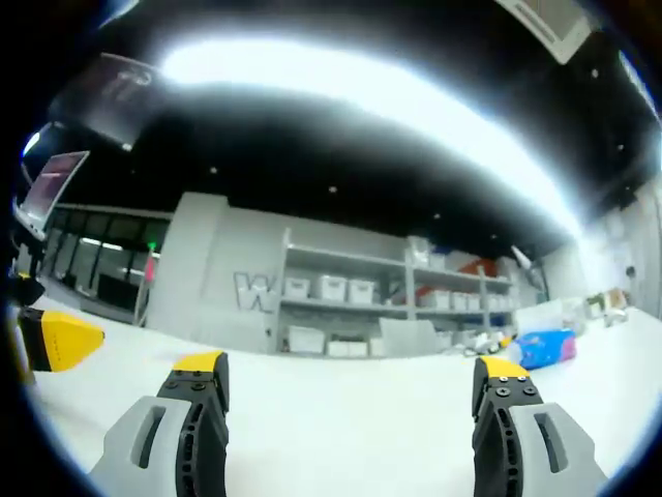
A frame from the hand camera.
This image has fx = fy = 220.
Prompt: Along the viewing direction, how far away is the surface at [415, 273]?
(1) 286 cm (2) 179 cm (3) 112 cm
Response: (1) 286 cm

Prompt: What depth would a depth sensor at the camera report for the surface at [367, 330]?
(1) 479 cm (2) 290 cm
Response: (2) 290 cm

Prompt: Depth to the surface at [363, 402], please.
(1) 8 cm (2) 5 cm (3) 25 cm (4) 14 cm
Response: (3) 25 cm

